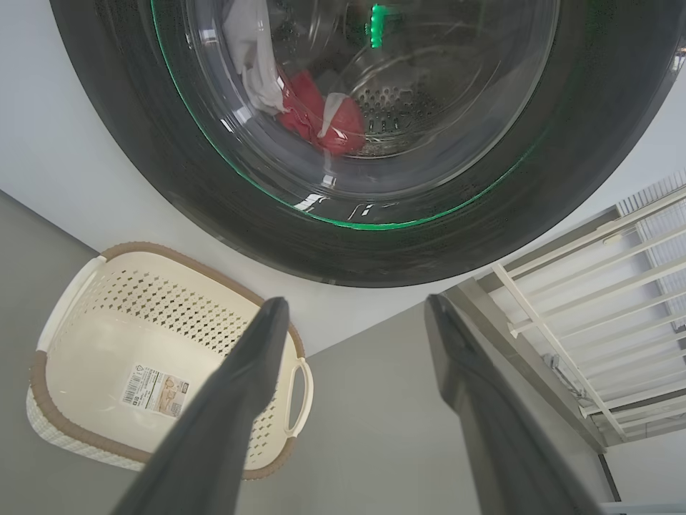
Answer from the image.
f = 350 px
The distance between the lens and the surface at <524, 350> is 154.1 centimeters.
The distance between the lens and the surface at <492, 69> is 32.9 centimeters.
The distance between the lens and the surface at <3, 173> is 41.2 centimeters.
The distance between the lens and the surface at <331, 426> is 67.3 centimeters.
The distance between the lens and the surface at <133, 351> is 47.5 centimeters.
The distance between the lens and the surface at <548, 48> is 27.7 centimeters.
